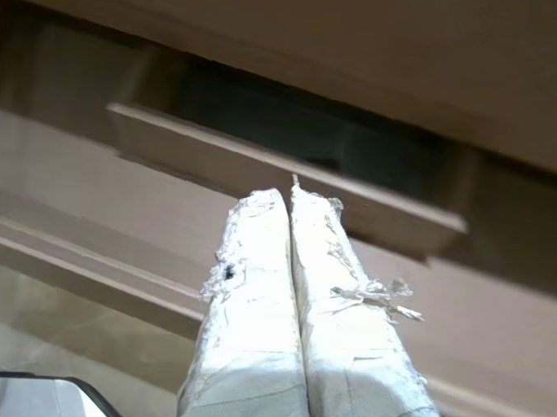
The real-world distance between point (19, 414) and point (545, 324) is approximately 660 millimetres.
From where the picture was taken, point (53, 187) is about 690 millimetres away.
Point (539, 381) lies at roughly 640 millimetres from the camera.
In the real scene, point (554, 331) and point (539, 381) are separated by 66 millimetres, point to point.
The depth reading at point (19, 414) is 597 millimetres.
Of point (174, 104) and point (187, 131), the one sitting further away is point (174, 104).
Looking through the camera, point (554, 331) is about 657 millimetres away.
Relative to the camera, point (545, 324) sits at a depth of 659 millimetres.
